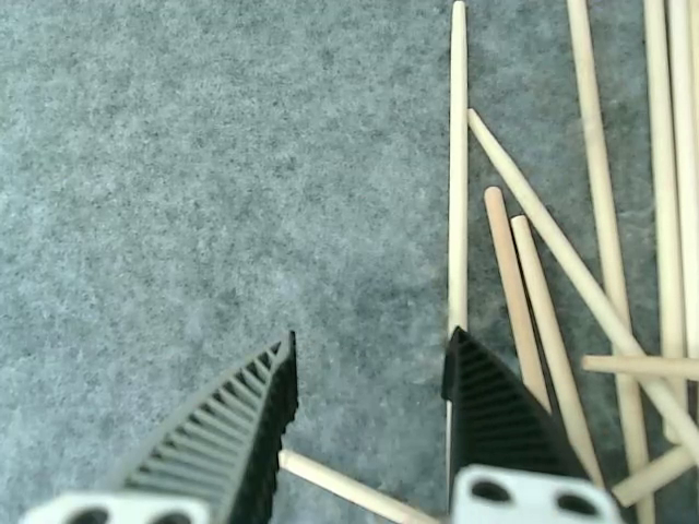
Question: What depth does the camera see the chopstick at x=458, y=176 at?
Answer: 158 mm

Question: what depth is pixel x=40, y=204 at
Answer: 180 mm

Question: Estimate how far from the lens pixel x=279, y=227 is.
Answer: 168 mm

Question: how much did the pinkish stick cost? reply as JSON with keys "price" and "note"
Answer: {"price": null, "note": "can't tell the price from a photo"}

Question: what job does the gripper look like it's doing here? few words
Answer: probably picking up thin sticks

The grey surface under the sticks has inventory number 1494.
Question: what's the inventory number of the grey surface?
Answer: The grey surface's inventory number is 1494.

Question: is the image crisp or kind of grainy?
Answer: It's somewhat grainy and soft, with the nearest gripper parts blurry.

